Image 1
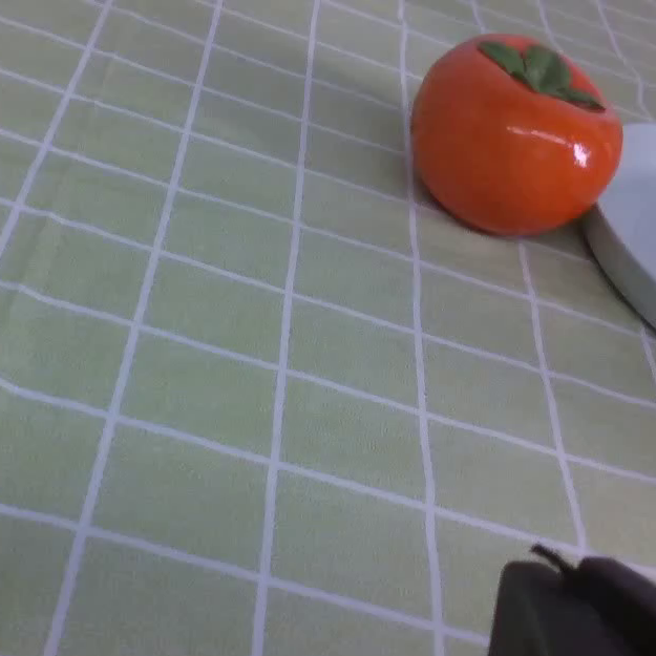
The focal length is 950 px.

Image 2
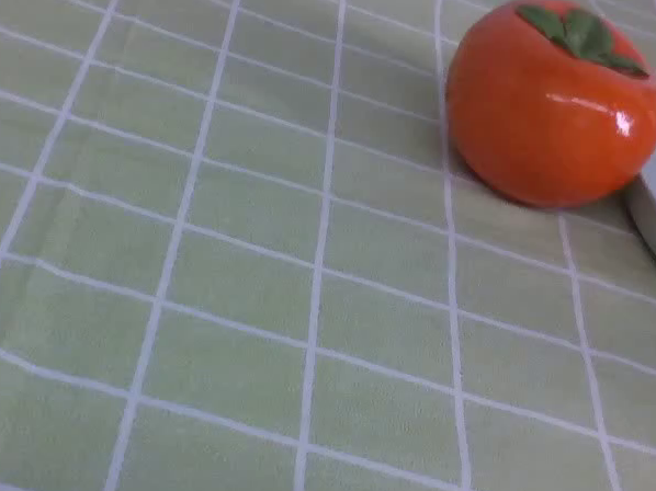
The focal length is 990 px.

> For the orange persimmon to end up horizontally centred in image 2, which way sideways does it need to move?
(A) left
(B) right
A
